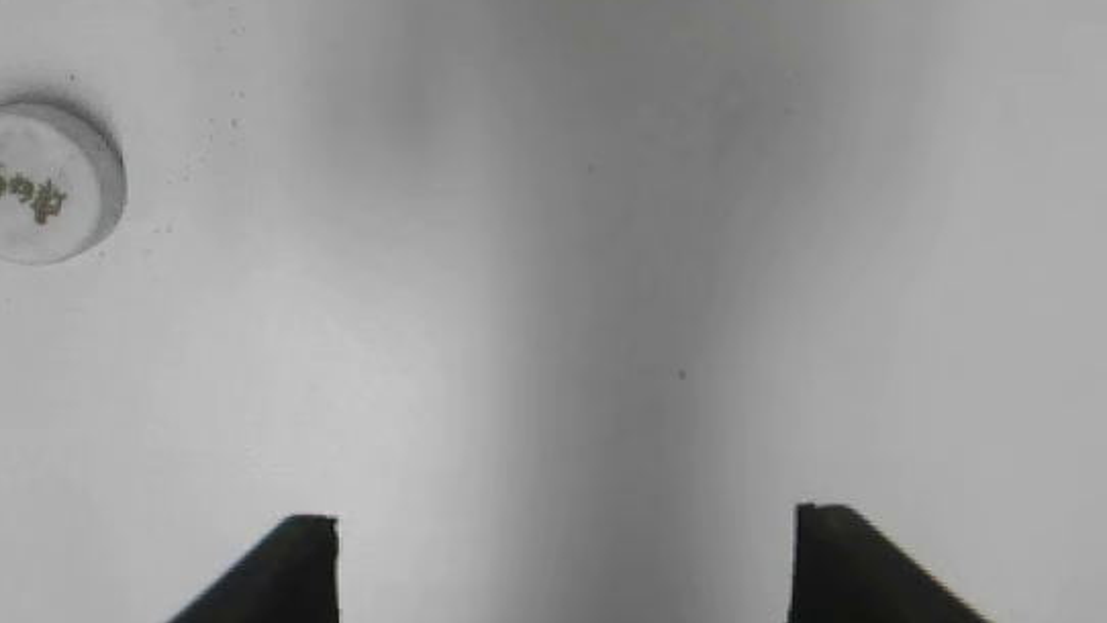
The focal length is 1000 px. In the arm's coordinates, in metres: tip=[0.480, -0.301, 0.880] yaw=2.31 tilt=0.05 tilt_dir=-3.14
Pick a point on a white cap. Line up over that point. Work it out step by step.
White cap: pixel (33, 182)
Spot straight below the gripper: (542, 312)
Gap right in the image ~ -0.094 m
Gap up in the image ~ 0.032 m
Image right, in the arm's axes = (cos(yaw), sin(yaw)) = (cos(2.31), sin(2.31)) = (-0.674, 0.739)
Image up, in the arm's axes = (-sin(yaw), cos(yaw)) = (-0.739, -0.674)
Move = gap right * image right + gap up * image up = -0.094 * (-0.674, 0.739) + 0.032 * (-0.739, -0.674) = (0.040, -0.091) m
Goal = tip + move = (0.480, -0.301) + (0.040, -0.091) = (0.520, -0.392) m
Distance to move = sqrt(0.040**2 + (-0.091)**2) = 0.099 m
Lined up before the move (within 0.02 m)? 0.099 >= 0.02, so no
